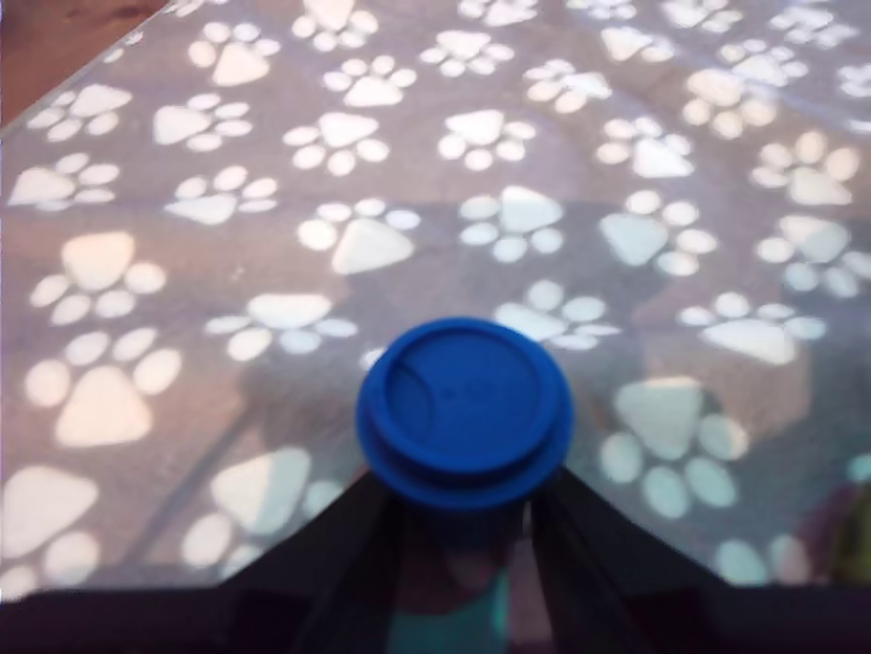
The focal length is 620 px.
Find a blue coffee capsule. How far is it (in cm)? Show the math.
Location: (466, 412)
Edge pixels: (440, 511), (488, 322)
Apparent span = √((488 - 440)² + (511 - 322)²) = 195 px
Real span ≈ 3.3 cm
Distance from the camera = focal length · real span / apparent span = 620 · 3.3 / 195 = 10.5 cm
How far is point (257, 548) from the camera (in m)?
0.128
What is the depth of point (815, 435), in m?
0.145
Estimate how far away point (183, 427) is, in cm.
14.2
